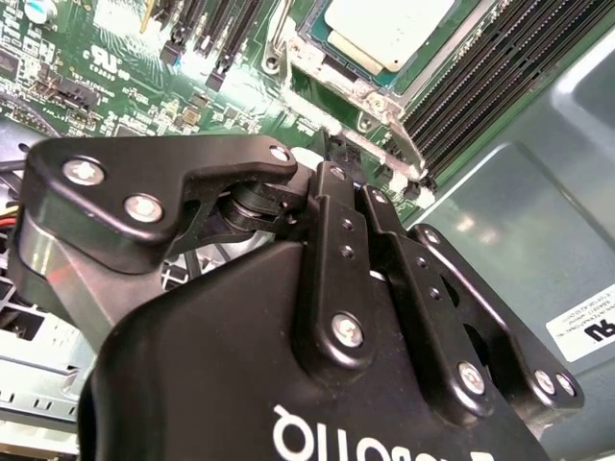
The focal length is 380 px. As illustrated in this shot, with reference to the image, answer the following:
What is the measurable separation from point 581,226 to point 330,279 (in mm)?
123

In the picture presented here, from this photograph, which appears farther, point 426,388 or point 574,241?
point 574,241

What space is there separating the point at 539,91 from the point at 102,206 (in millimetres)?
203

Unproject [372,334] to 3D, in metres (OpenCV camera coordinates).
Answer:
(0.013, 0.020, 0.072)

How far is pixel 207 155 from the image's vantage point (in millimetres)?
99

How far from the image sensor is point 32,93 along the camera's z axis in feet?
0.591

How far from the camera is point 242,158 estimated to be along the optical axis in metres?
0.106

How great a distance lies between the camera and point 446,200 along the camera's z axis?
21.9 cm

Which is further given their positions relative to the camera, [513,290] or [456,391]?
[513,290]

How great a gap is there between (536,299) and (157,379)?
0.149 m

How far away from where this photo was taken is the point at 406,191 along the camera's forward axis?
20.4 centimetres

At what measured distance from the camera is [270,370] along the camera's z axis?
2.49 inches

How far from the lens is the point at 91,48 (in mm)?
168

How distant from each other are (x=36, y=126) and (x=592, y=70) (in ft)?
0.890

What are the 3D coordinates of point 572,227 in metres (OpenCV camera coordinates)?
(0.106, -0.001, 0.149)

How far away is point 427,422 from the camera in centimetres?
6.9

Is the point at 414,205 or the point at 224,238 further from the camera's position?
the point at 414,205
